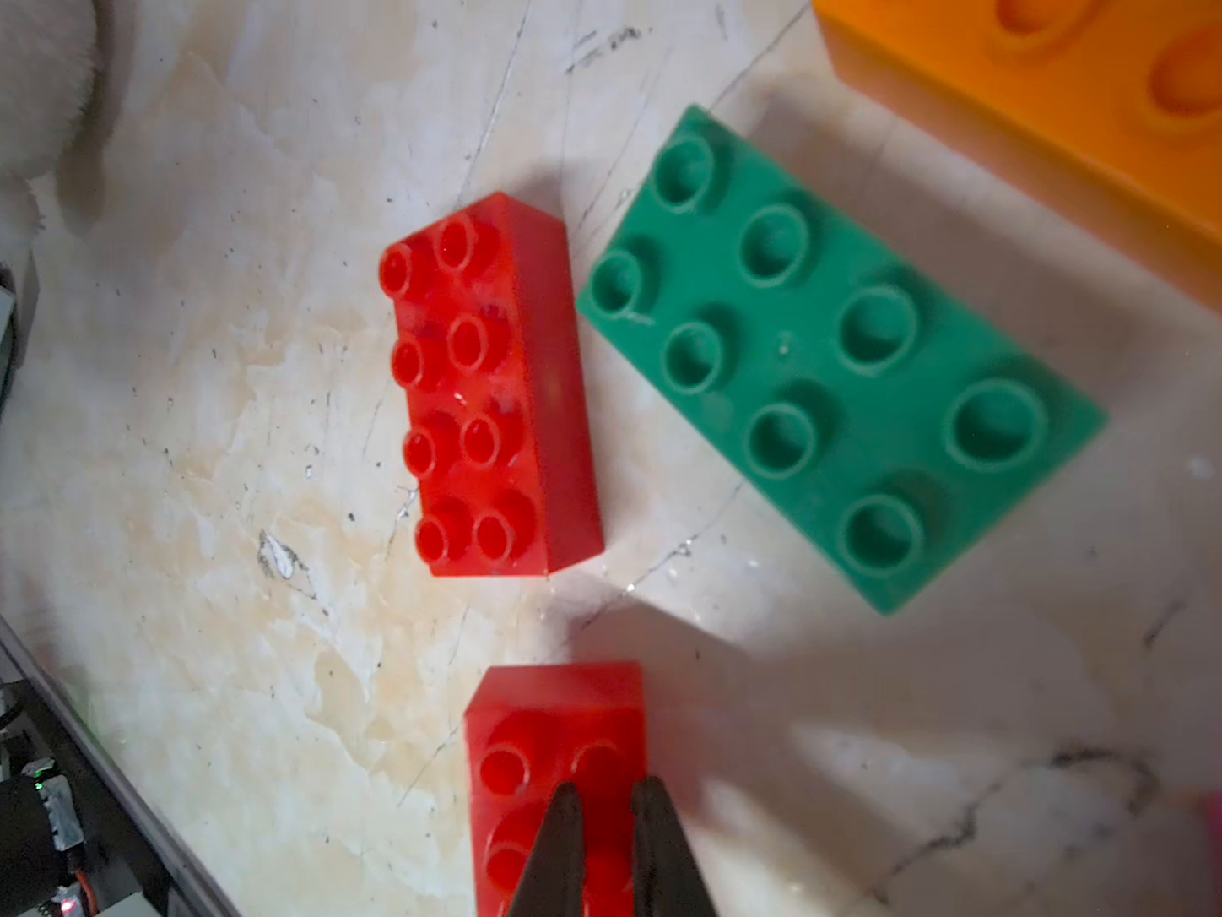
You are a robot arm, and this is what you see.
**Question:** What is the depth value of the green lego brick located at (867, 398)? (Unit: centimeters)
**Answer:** 7.2 centimeters.

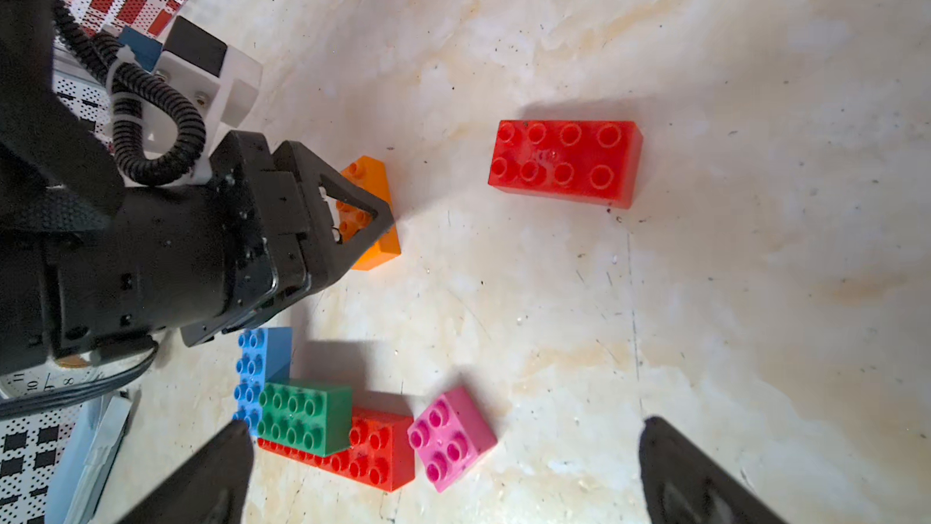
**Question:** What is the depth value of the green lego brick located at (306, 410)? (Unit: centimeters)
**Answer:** 22.8 centimeters.

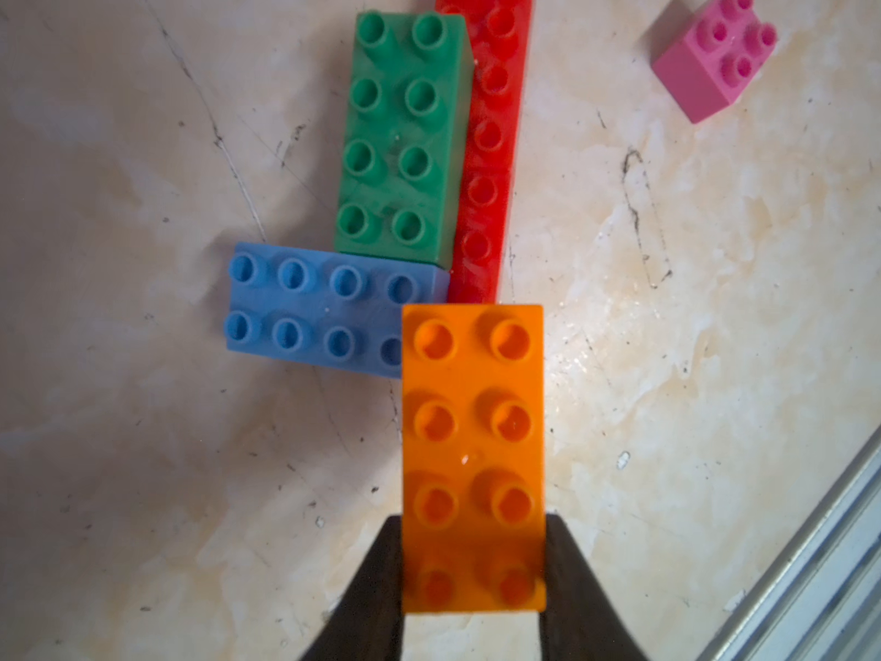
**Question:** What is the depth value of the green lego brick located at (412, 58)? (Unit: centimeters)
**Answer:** 10.4 centimeters.

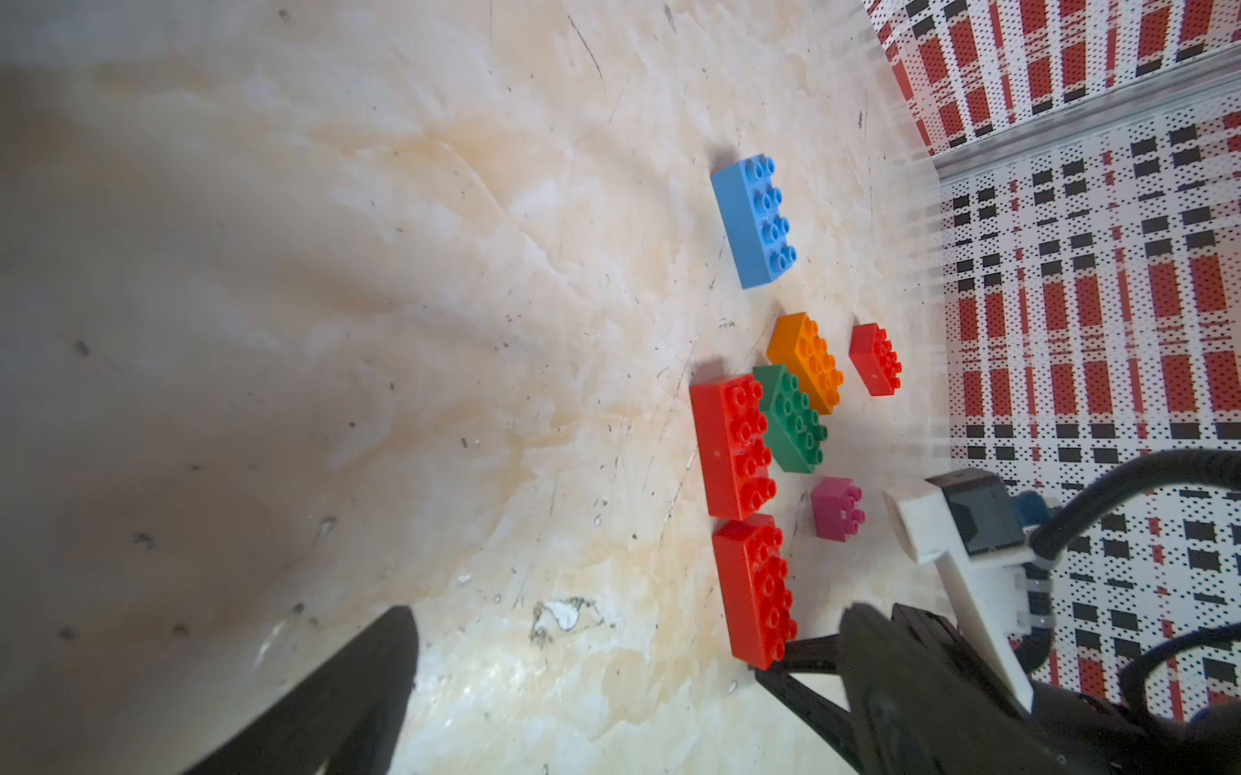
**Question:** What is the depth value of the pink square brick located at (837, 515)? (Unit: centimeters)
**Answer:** 29.9 centimeters.

